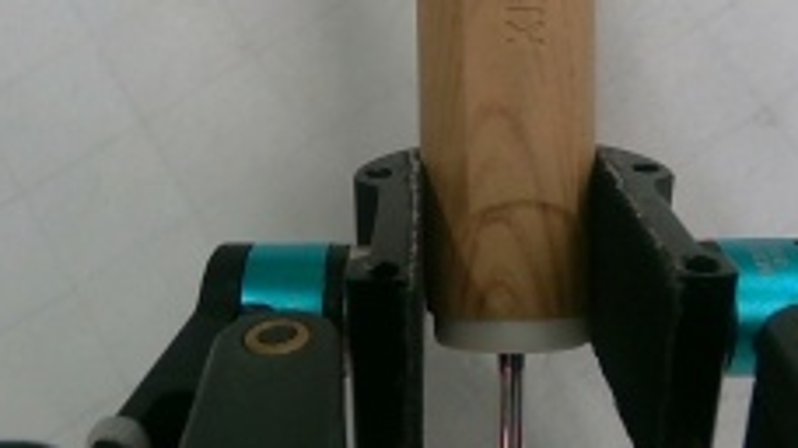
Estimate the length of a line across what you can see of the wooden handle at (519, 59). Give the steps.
True size ≈ 2.1 cm
Opposite edges: (421, 59), (593, 59)
Size in the image = 593 − 421 = 172 px
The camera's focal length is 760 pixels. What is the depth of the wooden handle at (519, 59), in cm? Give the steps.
Distance from the camera = focal length × true size / size in the image = 760 × 2.1 / 172 = 9.3 cm
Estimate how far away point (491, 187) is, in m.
0.088
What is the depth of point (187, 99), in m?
0.136
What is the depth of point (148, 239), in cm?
13.0
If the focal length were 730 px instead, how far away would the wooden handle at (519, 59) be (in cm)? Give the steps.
Distance from the camera = focal length × true size / size in the image = 730 × 2.1 / 172 = 8.9 cm
